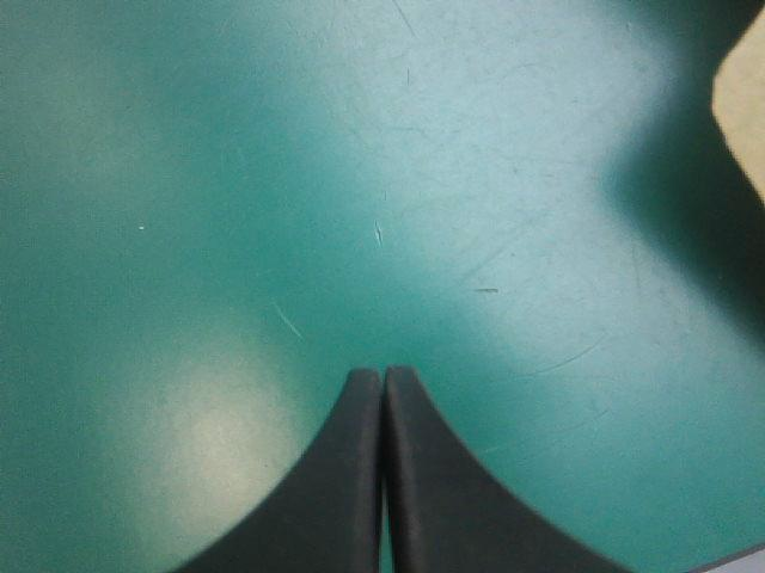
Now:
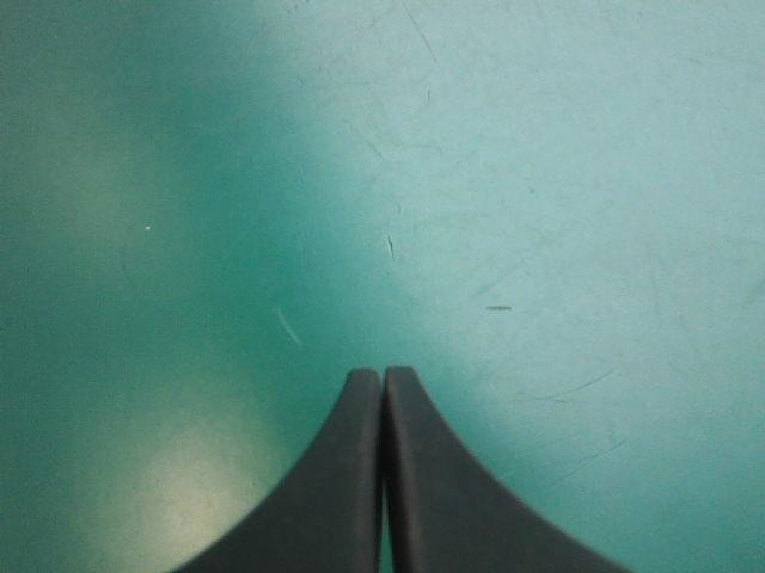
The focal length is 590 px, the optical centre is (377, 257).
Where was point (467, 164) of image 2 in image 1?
[451, 145]
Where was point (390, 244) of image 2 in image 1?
[378, 231]
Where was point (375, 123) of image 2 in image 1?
[356, 107]
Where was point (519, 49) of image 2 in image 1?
[499, 19]
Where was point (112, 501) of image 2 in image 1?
[136, 487]
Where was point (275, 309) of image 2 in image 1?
[271, 302]
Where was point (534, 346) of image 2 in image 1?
[521, 325]
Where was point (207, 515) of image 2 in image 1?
[224, 495]
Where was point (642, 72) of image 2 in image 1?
[625, 38]
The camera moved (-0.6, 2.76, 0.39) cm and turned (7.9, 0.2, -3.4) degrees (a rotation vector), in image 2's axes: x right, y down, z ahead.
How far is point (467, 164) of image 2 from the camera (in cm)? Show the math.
Match in image 1: (451, 145)
Lens distortion: small
With the camera's turn undone = (451, 145) rotated by (-7.9, -0.2, 3.4) degrees = (452, 232)
Parallax in y = 232 - 164 = 68 px
Pixels from centre = 232 - 257 = -25 px
Depth = (focal length * move down - pixels from centre * move ahead) / parallax = (590 * 2.76 - (-25) * 0.39) / 68 = (1628.4 - (-9.75)) / 68 = 1638.15 / 68 = 24.1 cm
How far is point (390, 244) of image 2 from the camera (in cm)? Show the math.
Match in image 1: (378, 231)
Lens distortion: small
With the camera's turn undone = (378, 231) rotated by (-7.9, -0.2, 3.4) degrees = (375, 313)
Parallax in y = 313 - 244 = 69 px
Pixels from centre = 313 - 257 = 56 px
Depth = (focal length * move down - pixels from centre * move ahead) / parallax = (590 * 2.76 - 56 * 0.39) / 69 = (1628.4 - 21.84) / 69 = 1606.56 / 69 = 23.3 cm
